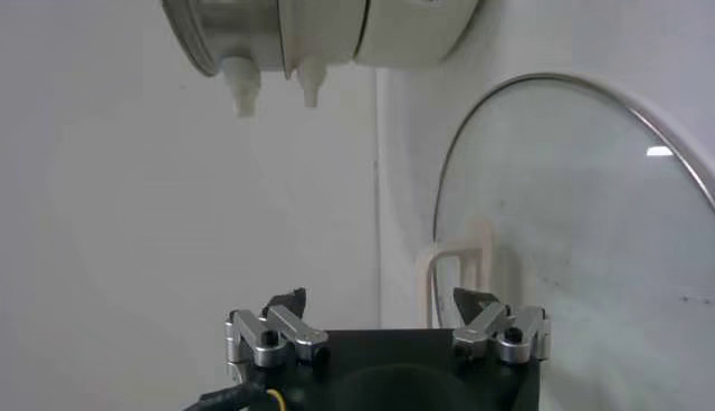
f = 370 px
### Which one is closer up, the cover seen at [582, 225] or pixel [335, 236]? Use a full sentence.
Of the cover seen at [582, 225] and pixel [335, 236], nearest the camera position is the cover seen at [582, 225].

### How far would I have to move to get from the cover seen at [582, 225] to pixel [416, 194] in a straight line? Report lengths in cm. A rough figure will do. Use a full sentence.
The distance from the cover seen at [582, 225] to pixel [416, 194] is 27 cm.

### Judging by depth only, is pixel [416, 194] nearer to the viewer than pixel [656, 239]? Reply YES or NO.
NO

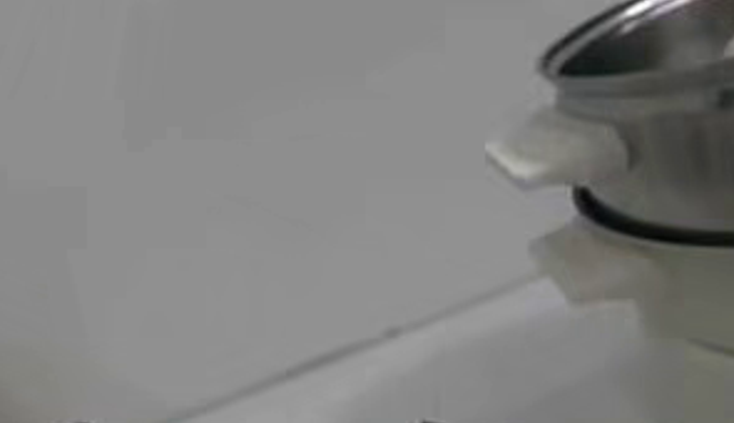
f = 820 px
### Which one is closer up, pixel [145, 115] or pixel [578, 172]? Use a full sentence.
Of pixel [145, 115] and pixel [578, 172], nearest the camera position is pixel [578, 172].

### How far would I have to move to get from pixel [349, 153] to pixel [538, 217] in a straight line? Report lengths in cm. A rough figure will do. Use a full sentence.
The distance from pixel [349, 153] to pixel [538, 217] is 17 cm.

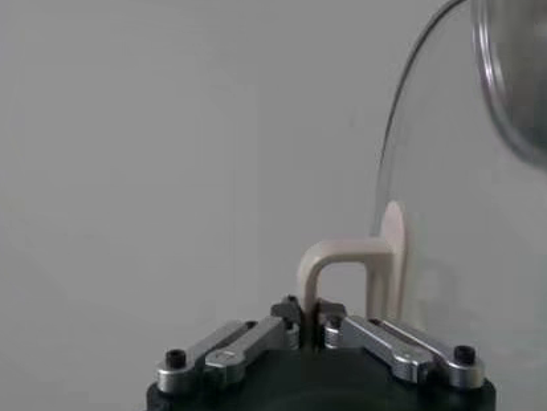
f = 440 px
### How far would I have to move to get from pixel [345, 135] to pixel [138, 174] in a straight line? Report lengths in cm. A rough figure will do. Use a full sentence.
The distance from pixel [345, 135] to pixel [138, 174] is 29 cm.

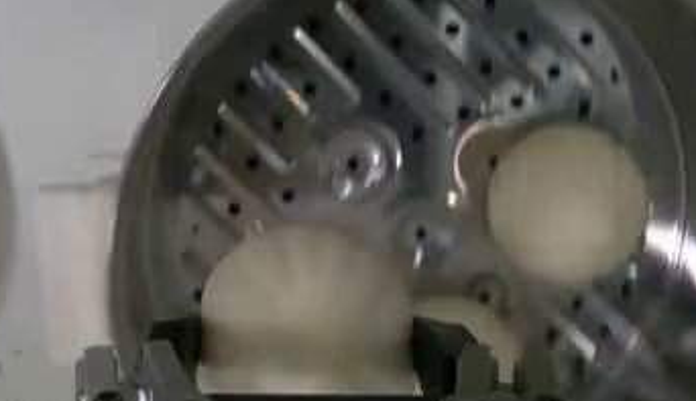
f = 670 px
### How far would I have to move to get from pixel [414, 127] to pixel [176, 206] in a straight line? Report lengths in cm. A rough figure will do. Use a full sentence.
The distance from pixel [414, 127] to pixel [176, 206] is 13 cm.

